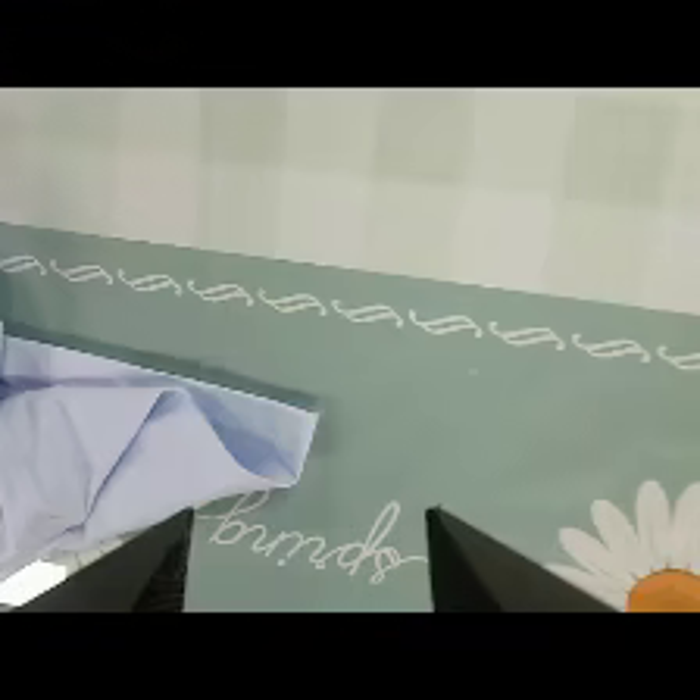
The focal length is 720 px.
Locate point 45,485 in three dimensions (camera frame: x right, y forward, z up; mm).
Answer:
(-132, 365, -49)

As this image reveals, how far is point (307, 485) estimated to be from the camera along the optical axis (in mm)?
362

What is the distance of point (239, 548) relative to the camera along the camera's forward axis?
1.240 feet

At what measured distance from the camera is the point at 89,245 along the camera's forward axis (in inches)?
13.87

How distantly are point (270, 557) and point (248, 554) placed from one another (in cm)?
1.2

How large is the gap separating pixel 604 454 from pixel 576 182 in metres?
0.122

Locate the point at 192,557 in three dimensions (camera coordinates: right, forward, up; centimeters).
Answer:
(-6.0, 38.5, -9.1)

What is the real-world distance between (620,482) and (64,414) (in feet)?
0.882

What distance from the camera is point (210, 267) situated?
1.126 ft

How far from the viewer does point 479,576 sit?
0.504ft

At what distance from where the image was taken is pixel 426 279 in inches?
12.76

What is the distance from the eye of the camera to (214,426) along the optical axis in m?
0.361

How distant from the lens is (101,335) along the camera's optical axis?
1.190 ft

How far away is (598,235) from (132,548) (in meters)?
0.239

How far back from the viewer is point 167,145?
331 millimetres

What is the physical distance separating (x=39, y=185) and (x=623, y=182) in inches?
10.50

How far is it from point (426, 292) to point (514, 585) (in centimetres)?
20.1

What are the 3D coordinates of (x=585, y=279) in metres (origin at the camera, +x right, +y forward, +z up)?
(0.122, 0.310, 0.047)
